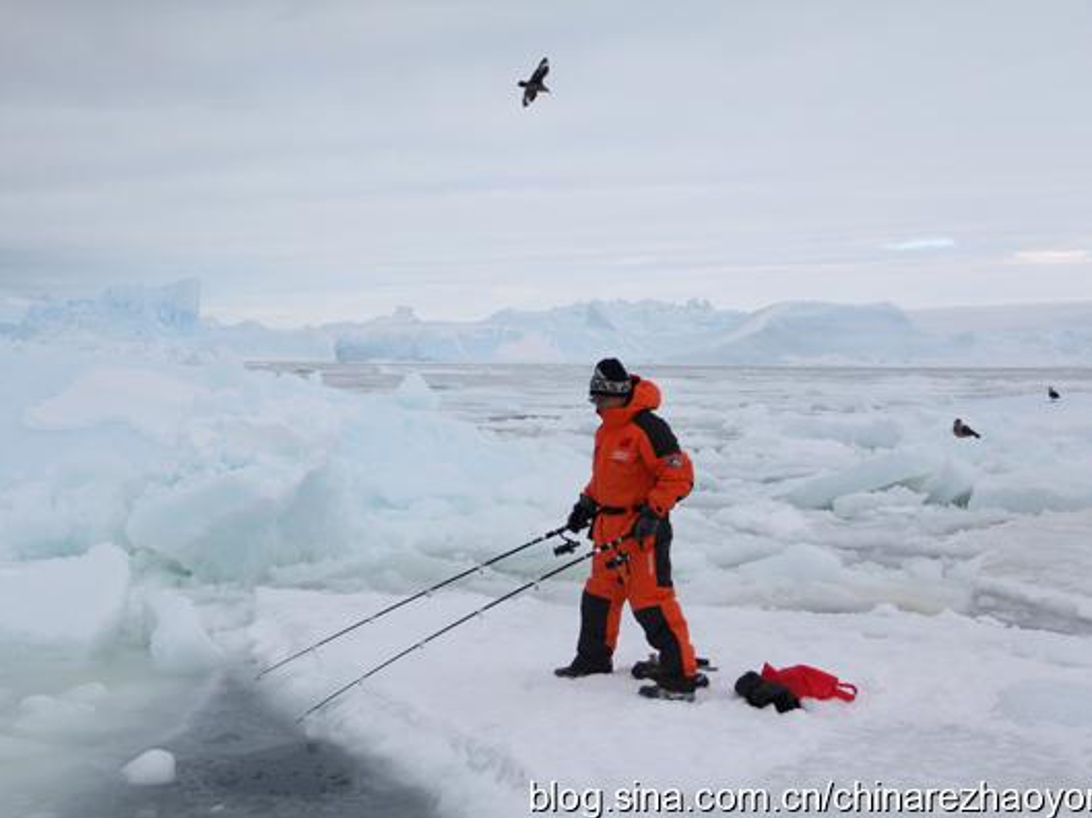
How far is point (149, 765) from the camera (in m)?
4.266
